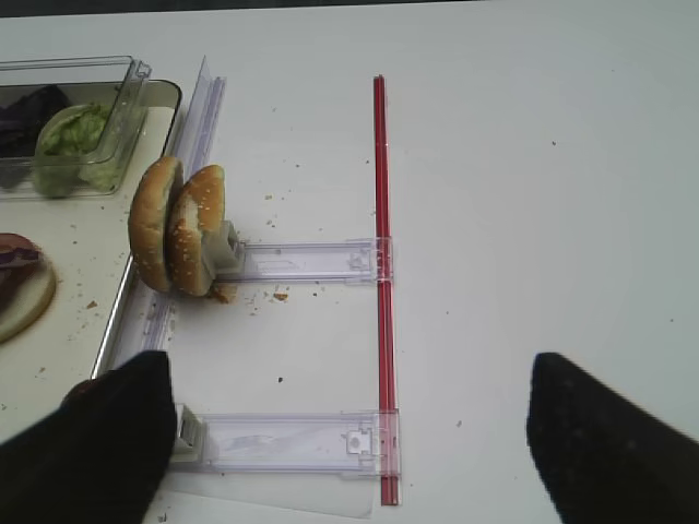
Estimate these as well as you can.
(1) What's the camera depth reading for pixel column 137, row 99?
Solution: Roughly 18.7 inches.
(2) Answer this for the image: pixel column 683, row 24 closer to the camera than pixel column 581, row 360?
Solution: No.
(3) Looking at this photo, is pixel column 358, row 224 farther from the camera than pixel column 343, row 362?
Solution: Yes.
